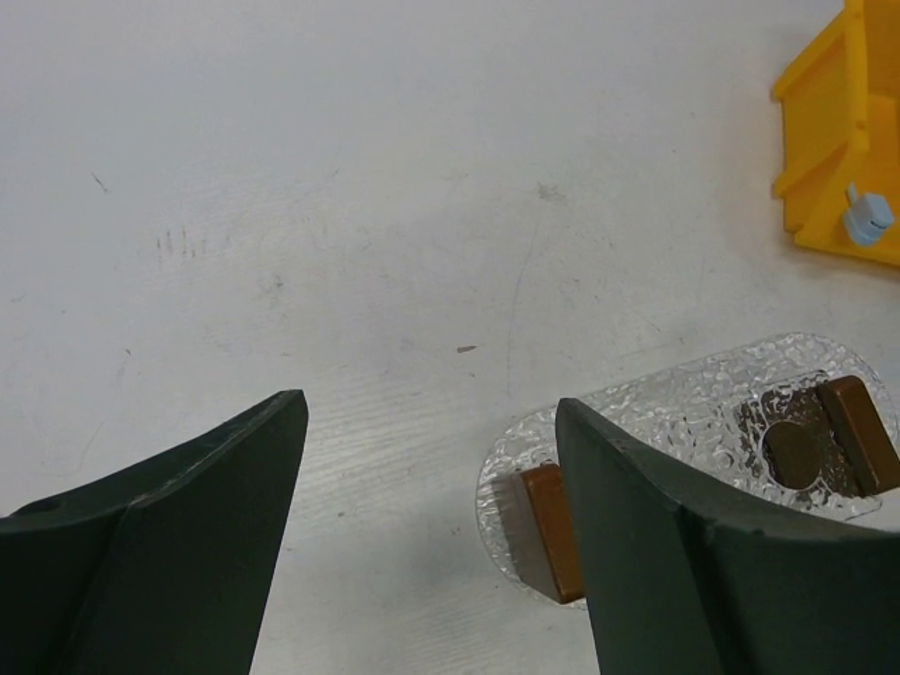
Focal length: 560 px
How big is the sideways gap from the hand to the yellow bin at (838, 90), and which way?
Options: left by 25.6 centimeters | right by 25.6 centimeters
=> right by 25.6 centimeters
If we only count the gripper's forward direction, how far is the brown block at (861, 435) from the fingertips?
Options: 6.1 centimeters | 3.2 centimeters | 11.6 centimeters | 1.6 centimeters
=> 6.1 centimeters
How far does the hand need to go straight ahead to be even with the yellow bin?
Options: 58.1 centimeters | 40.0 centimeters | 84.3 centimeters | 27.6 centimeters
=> 27.6 centimeters
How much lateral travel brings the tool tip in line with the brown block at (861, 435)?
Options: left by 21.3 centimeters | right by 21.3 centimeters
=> right by 21.3 centimeters
